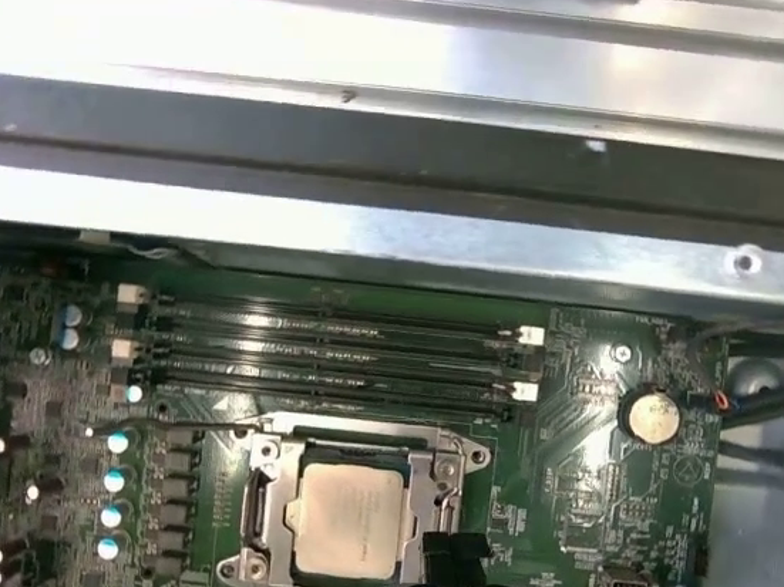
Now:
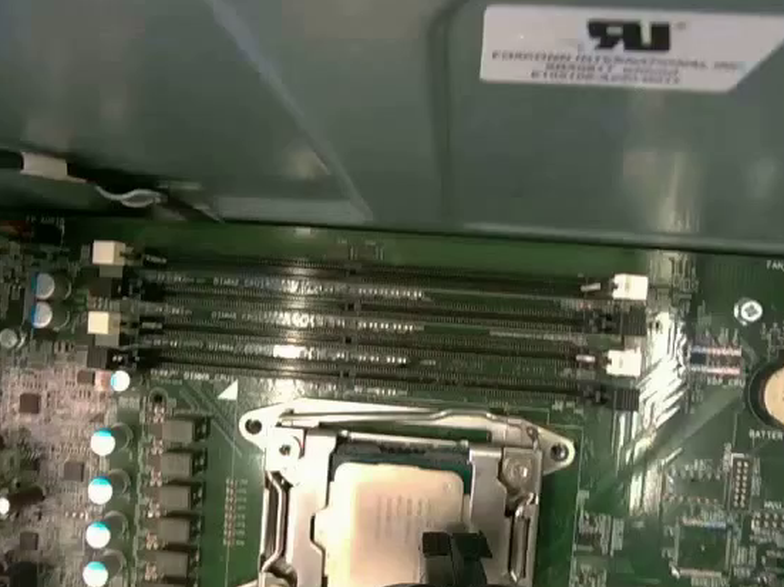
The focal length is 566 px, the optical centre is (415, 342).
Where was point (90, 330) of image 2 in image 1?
[114, 354]
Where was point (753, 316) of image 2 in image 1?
[624, 357]
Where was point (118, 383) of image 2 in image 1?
[133, 395]
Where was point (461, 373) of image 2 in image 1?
[405, 394]
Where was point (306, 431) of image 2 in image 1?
[283, 437]
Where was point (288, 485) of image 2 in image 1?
[267, 479]
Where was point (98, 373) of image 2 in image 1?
[113, 386]
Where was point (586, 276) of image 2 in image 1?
[502, 323]
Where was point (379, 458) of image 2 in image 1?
[339, 459]
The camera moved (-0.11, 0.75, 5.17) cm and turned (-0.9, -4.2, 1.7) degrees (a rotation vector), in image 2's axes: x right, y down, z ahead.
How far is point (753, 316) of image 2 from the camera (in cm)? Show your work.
Match in image 1: (624, 357)
Lens distortion: small
Without the rotation = (624, 357) rotated by (0.9, 4.2, -1.7) degrees = (673, 341)
Disparity in x = 673 - 753 = -80 px
Pixels from centre = 673 - 415 = 258 px
Depth = (focal length × move right - pixels from centre × move ahead) / disparity = (566 × (-0.11) - 258 × 5.17) / (-80) = (-62.26 - 1333.86) / (-80) = -1396.12 / (-80) = 17.5 cm
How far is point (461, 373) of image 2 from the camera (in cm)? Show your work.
Match in image 1: (405, 394)
Lens distortion: small
Without the rotation = (405, 394) rotated by (0.9, 4.2, -1.7) degrees = (448, 385)
Disparity in x = 448 - 461 = -13 px
Pixels from centre = 448 - 415 = 33 px
Depth = (focal length × move right - pixels from centre × move ahead) / disparity = (566 × (-0.11) - 33 × 5.17) / (-13) = (-62.26 - 170.61) / (-13) = -232.87 / (-13) = 17.9 cm
